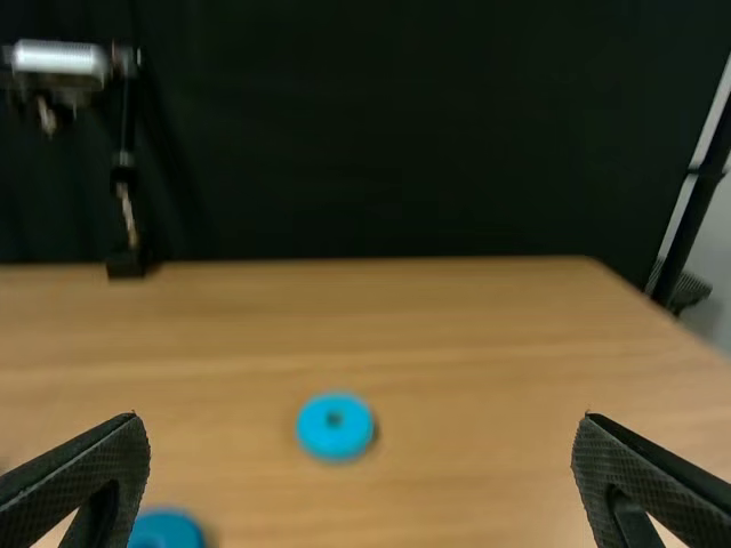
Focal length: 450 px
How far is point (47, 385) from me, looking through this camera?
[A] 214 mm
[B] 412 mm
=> B
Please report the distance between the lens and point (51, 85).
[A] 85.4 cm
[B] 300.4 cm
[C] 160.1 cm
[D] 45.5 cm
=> D
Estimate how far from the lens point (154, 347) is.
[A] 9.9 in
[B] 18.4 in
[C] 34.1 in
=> B
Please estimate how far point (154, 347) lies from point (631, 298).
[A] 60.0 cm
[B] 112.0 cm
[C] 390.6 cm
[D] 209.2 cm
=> A
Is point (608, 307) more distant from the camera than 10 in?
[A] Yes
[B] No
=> A
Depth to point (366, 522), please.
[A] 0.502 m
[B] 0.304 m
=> B
